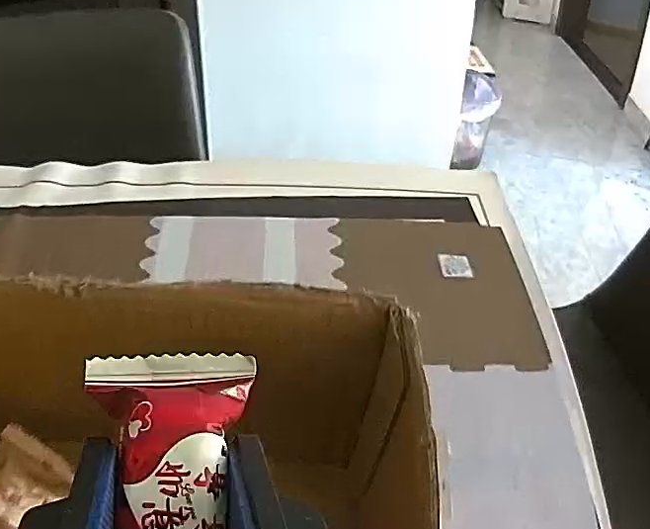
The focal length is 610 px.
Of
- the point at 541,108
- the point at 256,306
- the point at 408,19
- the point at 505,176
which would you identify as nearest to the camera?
the point at 256,306

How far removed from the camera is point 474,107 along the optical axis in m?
1.82

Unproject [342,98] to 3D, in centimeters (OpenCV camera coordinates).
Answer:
(5.1, -38.2, 138.5)

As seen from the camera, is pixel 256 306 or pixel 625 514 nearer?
pixel 256 306

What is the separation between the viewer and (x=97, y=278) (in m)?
0.47

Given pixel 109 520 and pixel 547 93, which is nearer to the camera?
pixel 109 520

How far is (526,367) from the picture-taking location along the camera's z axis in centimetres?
43.4

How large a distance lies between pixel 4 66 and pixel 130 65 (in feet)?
0.53

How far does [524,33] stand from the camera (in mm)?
3144

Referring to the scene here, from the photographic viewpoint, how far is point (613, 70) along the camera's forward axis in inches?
111.02

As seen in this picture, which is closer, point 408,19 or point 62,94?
point 62,94

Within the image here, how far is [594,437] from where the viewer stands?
0.67m

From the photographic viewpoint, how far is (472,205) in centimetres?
57.9

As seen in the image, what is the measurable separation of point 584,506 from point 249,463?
331mm

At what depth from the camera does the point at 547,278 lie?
1.65 metres

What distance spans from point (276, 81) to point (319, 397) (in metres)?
1.16

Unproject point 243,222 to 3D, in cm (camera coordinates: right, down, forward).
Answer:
(-7.1, -3.6, 53.1)

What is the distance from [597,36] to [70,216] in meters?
3.31

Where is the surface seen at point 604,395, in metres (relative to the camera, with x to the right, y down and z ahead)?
(0.364, 0.156, 0.709)

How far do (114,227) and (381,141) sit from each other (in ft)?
3.43

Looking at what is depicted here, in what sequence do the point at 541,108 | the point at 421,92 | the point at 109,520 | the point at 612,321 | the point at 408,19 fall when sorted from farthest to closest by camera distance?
the point at 541,108 → the point at 421,92 → the point at 408,19 → the point at 612,321 → the point at 109,520

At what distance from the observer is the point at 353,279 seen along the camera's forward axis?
0.49m

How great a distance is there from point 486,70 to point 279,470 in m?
1.95
